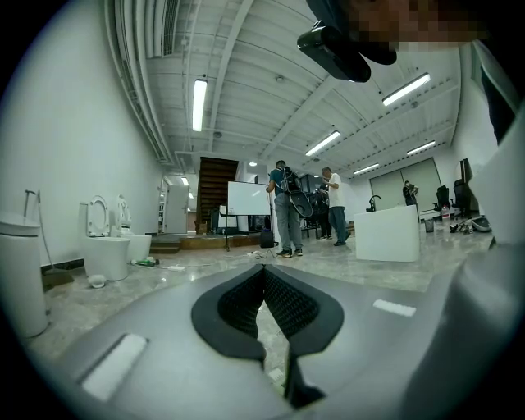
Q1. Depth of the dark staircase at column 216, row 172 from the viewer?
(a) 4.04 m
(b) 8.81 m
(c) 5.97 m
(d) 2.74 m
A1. a

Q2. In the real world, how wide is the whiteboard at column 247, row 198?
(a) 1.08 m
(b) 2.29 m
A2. a

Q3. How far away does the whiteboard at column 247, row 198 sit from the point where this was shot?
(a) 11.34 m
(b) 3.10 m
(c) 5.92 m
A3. b

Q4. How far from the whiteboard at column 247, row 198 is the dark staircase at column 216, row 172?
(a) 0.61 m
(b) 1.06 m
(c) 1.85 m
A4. c

